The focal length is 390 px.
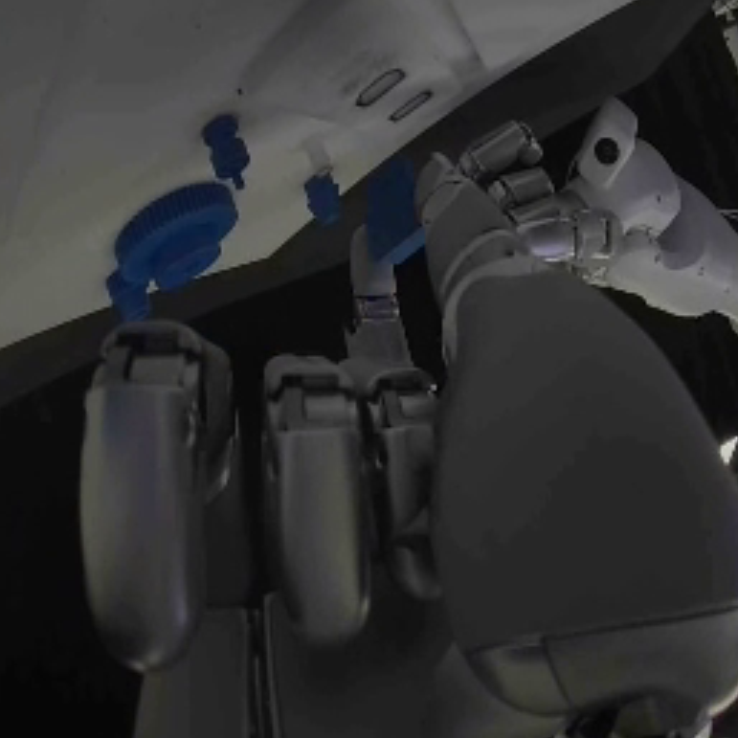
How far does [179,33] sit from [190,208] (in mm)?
80

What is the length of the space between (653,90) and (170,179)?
141.8 cm

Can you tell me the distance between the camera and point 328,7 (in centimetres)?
9.5

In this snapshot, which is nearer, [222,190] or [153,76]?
[153,76]

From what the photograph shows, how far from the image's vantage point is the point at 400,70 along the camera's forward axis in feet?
0.469

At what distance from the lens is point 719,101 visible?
77.8cm

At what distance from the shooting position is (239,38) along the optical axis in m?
0.095

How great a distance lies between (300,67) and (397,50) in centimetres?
4.2

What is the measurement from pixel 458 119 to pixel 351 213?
14.6 cm

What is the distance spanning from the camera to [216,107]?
0.393ft

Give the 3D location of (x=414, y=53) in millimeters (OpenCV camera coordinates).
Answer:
(14, -103, 136)

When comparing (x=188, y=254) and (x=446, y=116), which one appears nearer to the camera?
(x=188, y=254)

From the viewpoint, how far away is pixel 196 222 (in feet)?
0.540

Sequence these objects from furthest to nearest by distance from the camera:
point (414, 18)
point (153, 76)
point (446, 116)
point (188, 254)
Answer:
point (446, 116) → point (188, 254) → point (414, 18) → point (153, 76)

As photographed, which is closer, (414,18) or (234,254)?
(414,18)

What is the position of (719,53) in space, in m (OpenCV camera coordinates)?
(1.134, -0.855, 0.736)

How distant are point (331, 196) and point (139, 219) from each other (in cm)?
11.6

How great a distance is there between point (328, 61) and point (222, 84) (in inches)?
1.43

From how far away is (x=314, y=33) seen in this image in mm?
100

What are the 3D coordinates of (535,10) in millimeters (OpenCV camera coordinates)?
(71, -134, 134)

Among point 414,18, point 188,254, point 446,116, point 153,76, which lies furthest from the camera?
point 446,116

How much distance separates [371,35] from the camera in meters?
0.113

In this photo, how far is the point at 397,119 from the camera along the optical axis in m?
0.191
